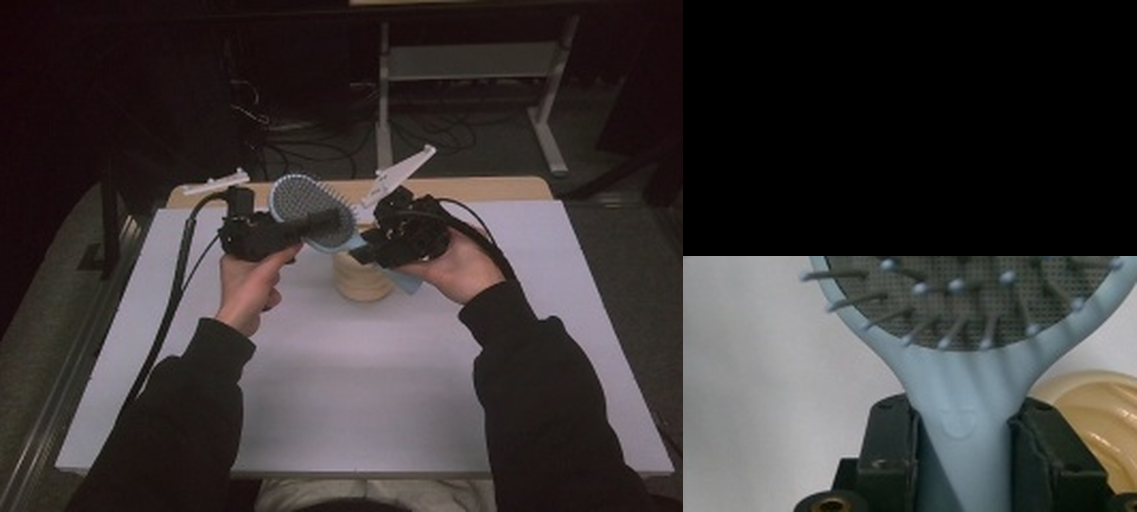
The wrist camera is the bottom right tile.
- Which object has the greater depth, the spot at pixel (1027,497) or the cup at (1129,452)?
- The cup at (1129,452)
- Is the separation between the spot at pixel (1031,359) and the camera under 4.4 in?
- Yes
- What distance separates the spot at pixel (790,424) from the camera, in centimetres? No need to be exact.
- About 30 cm
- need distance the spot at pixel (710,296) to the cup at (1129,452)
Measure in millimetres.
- About 297 mm
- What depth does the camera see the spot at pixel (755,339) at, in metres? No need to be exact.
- About 0.33 m
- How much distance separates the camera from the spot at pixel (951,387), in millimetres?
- About 89 mm
